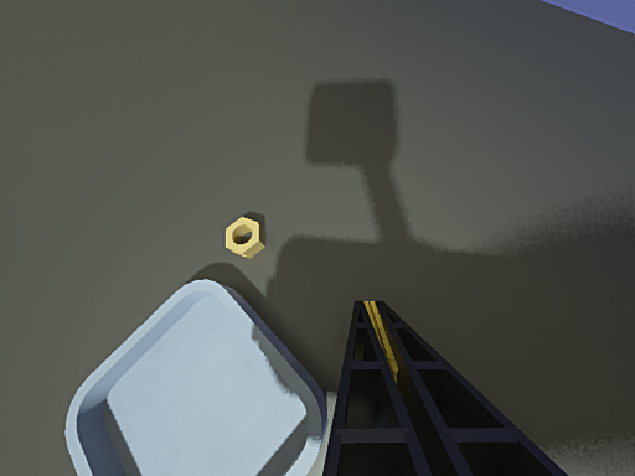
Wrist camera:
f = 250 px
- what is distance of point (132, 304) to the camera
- It's 0.15 meters away.
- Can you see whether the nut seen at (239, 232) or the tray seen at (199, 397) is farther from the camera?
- The more distant is the nut.
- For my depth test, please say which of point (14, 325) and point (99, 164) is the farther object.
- That's point (99, 164).
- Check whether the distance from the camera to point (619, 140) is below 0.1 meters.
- Nope.
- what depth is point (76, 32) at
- Close to 0.29 meters.
